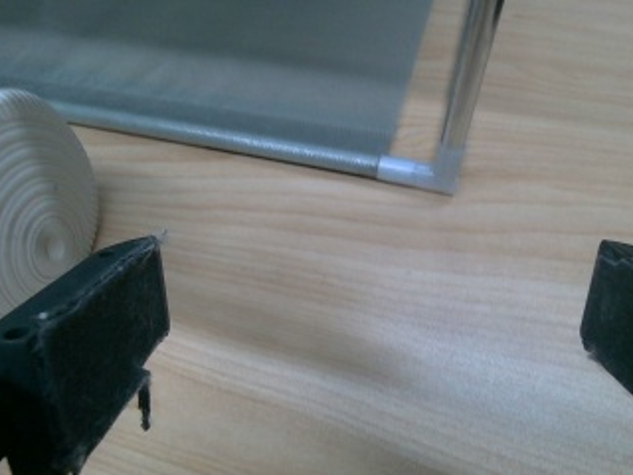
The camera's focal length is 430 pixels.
Question: How far would I have to move to get from pixel x=341, y=289 to pixel x=618, y=149 in a straight line (millimetres)? Number only.
Answer: 156

Question: Give the depth of pixel x=271, y=72 relative to the camera. Use millimetres. Number only.
Answer: 251

Question: Is pixel x=568, y=40 in front of pixel x=179, y=131, as seen from the camera?
Answer: No

Question: Pixel x=179, y=131 is how far from pixel x=123, y=323 (millimetres)? Number only.
Answer: 160

Question: How far off is pixel x=618, y=149 from whoever took this picture (millimetres)? Number only.
Answer: 202

